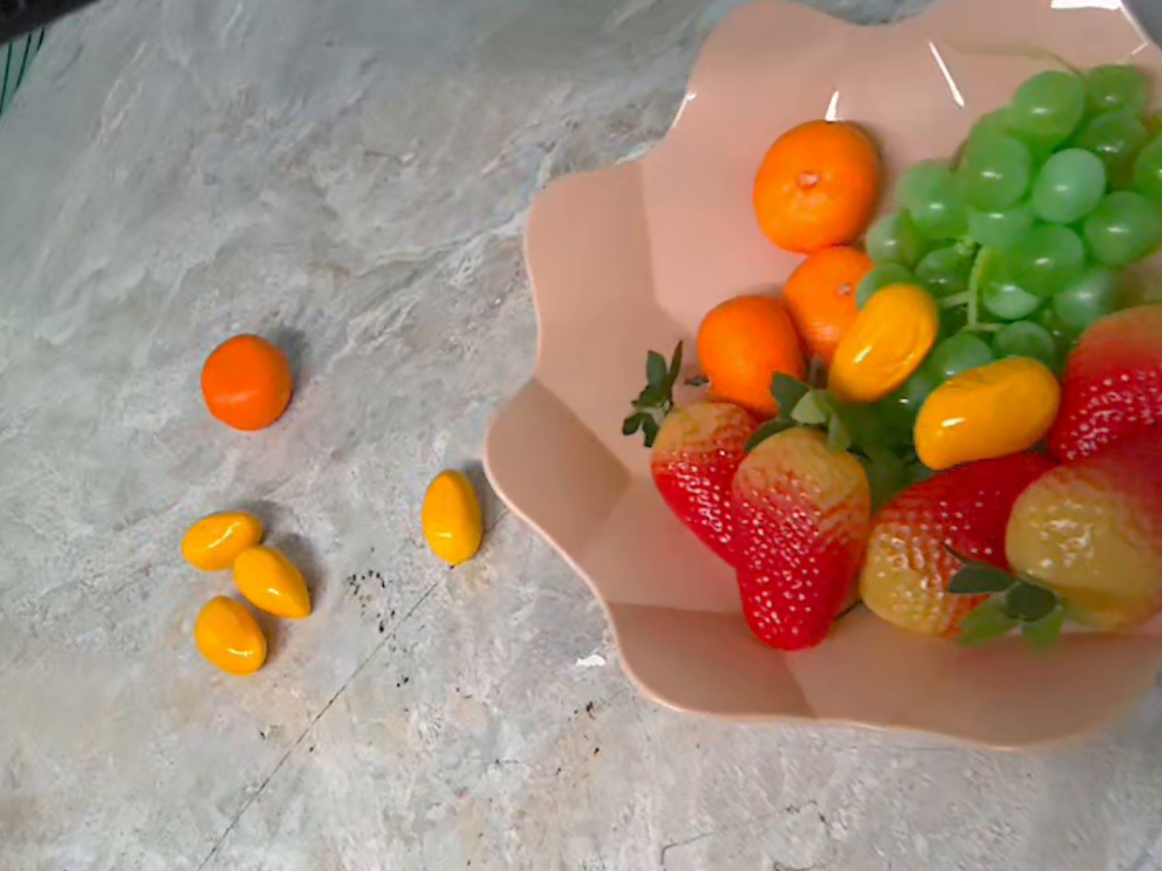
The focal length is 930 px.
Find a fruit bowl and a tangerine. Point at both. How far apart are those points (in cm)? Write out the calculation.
Fruit bowl: at (642, 235), depth ≈ 35.1 cm
Tangerine: at (825, 173), depth ≈ 31.6 cm
Offset across the image ≈ 5.8 cm
Depth offset = 35.1 - 31.6 = 3.5 cm
Distance = √(offset across the image² + depth offset²) = √(5.8² + 3.5²) = 6.8 cm
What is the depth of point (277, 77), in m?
0.55
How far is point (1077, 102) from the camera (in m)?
0.25
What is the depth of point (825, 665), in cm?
26.7
